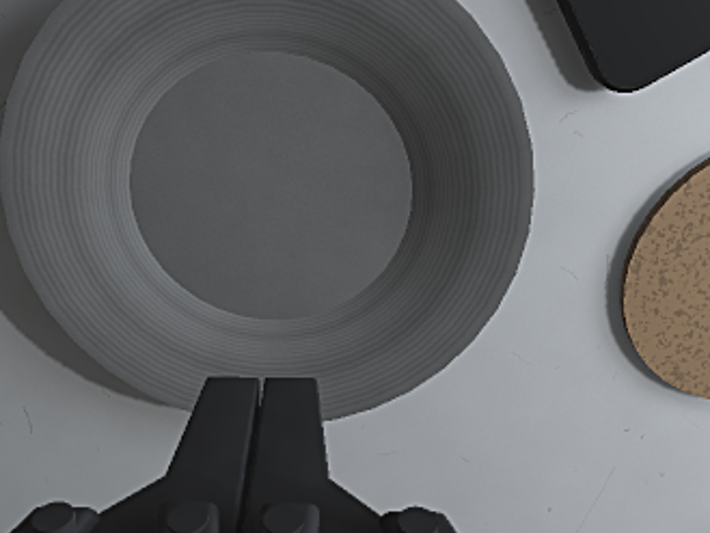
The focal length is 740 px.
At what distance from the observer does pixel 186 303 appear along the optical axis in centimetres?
24.1

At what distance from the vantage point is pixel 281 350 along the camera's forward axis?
0.247 metres

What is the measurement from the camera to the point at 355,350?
0.245 meters

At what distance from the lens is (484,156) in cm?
21.5

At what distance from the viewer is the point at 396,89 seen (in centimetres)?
21.2

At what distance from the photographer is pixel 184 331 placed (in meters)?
0.242

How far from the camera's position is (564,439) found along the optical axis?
27.7cm

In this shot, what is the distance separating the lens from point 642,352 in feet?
0.843
